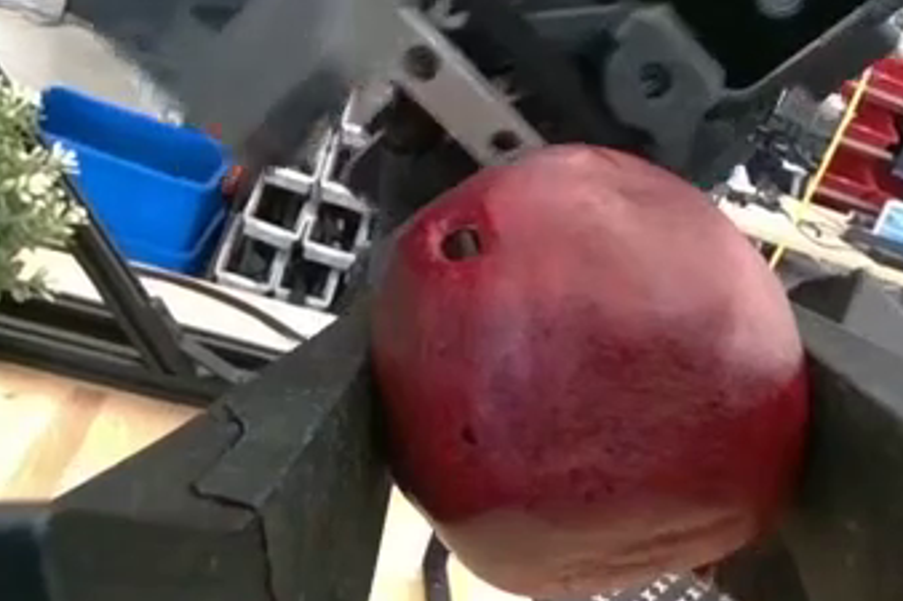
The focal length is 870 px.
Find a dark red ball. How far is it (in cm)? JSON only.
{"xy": [589, 361], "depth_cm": 7.8}
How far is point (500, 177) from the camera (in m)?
0.090
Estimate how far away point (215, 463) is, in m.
0.063
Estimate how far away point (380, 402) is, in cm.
8.7
